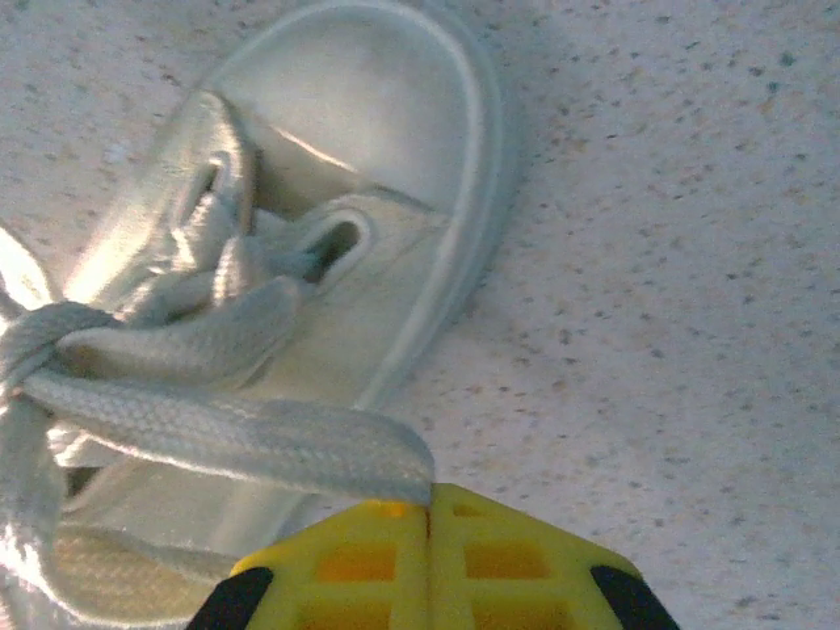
- For the hand to aim right at the shoe, up or down according to its camera?
- up
- Looking at this wrist-camera photo, should the end effector go up or down to be pointed right at the knot?
- up
- How far past the fingertips, in the pointing direction, is the shoe?
- ~45 millimeters
- Which way should I jog the tool to line it up with the shoe, left or right?
- left
- What is the lateral distance, with direction, from the gripper tips to the knot?
- 64 millimeters left
- Looking at this photo, what's the depth of the knot?
- ~81 millimeters
